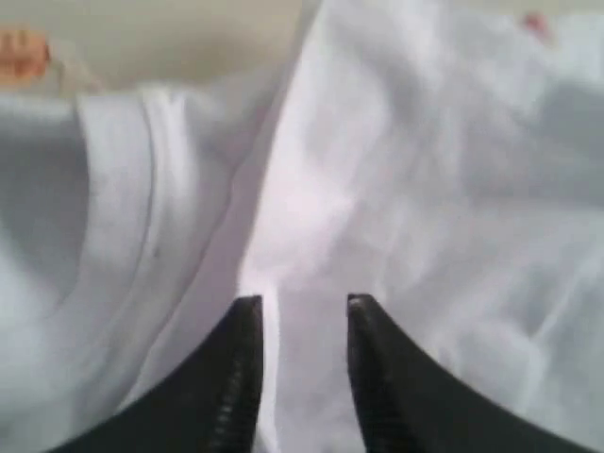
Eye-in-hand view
Which vertical way does the arm shift, in its camera's picture, to aim straight at the orange tag seen at (24, 47)?
A: down
B: up
=> B
Forward gap along the tool axis between gripper tips and the orange tag seen at (24, 47)?
A: 7 inches
B: 4 inches
=> B
My fingers vs the orange tag seen at (24, 47): how far apart, left to right?
A: left 4 inches
B: right 4 inches
=> A
